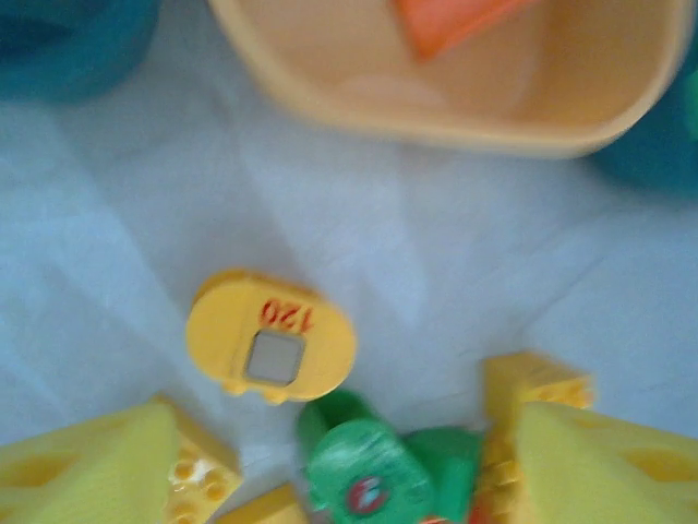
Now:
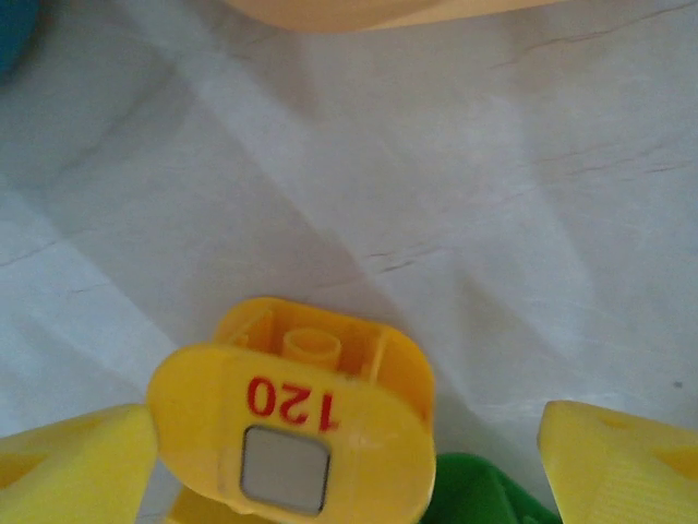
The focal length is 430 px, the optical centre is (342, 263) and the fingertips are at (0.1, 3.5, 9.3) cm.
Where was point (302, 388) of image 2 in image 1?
[295, 306]
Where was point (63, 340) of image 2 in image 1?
[76, 280]
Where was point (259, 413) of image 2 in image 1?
[267, 321]
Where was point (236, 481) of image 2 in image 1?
[241, 368]
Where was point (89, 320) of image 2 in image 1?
[103, 268]
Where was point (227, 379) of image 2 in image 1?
[251, 300]
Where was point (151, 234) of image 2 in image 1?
[169, 214]
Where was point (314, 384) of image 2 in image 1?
[303, 303]
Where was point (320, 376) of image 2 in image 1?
[306, 298]
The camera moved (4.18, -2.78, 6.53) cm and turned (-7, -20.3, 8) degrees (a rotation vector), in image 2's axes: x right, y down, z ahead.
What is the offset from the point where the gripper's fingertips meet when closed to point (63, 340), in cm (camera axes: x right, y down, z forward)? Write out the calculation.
In image 1: (76, 280)
Lens distortion: small
Corrected for the turn = (76, 280) rotated by (7, 20.3, -8) degrees = (256, 250)
Disparity in x = 256 - 63 = 193 px
Pixels from centre = 256 - 342 = -86 px
Depth = (focal length × move right - pixels from centre × move ahead) / disparity = (430 × 4.18 - (-86) × 6.53) / 193 = (1797.4 - (-561.58)) / 193 = 2358.98 / 193 = 12.2 cm
Right of the camera = (x - centre x) × depth / focal length = (63 - 342) × 12.2 / 430 = -7.9 cm
Down from the camera = (y - centre y) × depth / focal length = (340 - 263) × 12.2 / 430 = 2.2 cm
Offset = (right, down, depth) - fingertips = (-7.9, 2.2, 12.2) - (0.1, 3.5, 9.3) = (-8.0, -1.3, 2.9) cm
Between the fingers? no
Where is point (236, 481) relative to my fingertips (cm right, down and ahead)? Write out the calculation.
In image 1: (241, 368)
Lens distortion: small
Corrected for the turn = (241, 368) rotated by (7, 20.3, -8) degrees = (407, 314)
Disparity in x = 407 - 236 = 171 px
Pixels from centre = 407 - 342 = 65 px
Depth = (focal length × move right - pixels from centre × move ahead) / disparity = (430 × 4.18 - 65 × 6.53) / 171 = (1797.4 - 424.45) / 171 = 1372.95 / 171 = 8.0 cm
Right of the camera = (x - centre x) × depth / focal length = (236 - 342) × 8.0 / 430 = -2.0 cm
Down from the camera = (y - centre y) × depth / focal length = (481 - 263) × 8.0 / 430 = 4.1 cm
Offset = (right, down, depth) - fingertips = (-2.0, 4.1, 8.0) - (0.1, 3.5, 9.3) = (-2.1, 0.6, -1.3) cm
Between the fingers? maybe
